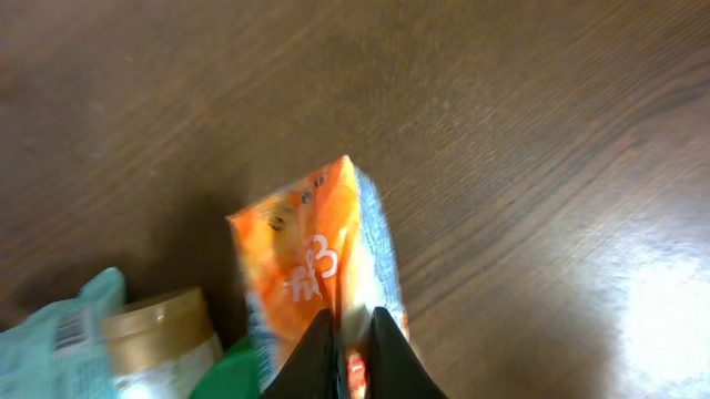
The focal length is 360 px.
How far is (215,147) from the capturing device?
0.22m

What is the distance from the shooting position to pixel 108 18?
23.1 centimetres

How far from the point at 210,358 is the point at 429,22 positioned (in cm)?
22.5

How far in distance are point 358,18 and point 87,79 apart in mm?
177

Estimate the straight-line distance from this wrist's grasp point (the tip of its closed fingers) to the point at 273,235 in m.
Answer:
0.04

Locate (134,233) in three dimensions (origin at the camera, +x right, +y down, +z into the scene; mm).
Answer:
(-134, 20, 216)

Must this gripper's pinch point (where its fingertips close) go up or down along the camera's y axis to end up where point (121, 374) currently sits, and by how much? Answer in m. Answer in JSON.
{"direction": "down", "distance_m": 0.045}

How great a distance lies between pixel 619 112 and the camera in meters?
0.21

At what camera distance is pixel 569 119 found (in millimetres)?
212

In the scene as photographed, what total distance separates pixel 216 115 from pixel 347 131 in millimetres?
82

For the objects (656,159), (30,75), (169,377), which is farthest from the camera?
(30,75)

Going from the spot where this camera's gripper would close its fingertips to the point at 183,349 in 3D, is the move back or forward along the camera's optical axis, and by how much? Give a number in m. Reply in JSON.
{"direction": "forward", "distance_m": 0.070}

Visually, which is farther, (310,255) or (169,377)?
(169,377)

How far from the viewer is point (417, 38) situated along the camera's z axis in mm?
221

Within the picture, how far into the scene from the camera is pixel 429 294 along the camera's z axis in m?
0.20

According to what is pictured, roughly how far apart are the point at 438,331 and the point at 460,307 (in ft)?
0.06

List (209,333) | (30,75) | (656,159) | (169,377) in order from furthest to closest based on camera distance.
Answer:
1. (30,75)
2. (656,159)
3. (209,333)
4. (169,377)

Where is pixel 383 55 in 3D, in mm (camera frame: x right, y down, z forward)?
(16, -89, 220)

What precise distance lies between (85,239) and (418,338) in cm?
20.7

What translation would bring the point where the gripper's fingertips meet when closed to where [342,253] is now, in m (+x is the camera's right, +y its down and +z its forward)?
(-0.003, -0.020, 0.001)

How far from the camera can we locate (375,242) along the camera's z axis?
0.11m

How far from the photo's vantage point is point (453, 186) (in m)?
0.21

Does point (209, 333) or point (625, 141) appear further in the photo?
point (625, 141)

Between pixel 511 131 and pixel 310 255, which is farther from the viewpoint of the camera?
pixel 511 131

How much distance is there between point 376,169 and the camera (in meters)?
0.21

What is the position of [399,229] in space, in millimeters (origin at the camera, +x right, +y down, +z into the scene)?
(25, 17, 209)

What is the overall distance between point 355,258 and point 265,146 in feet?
0.47
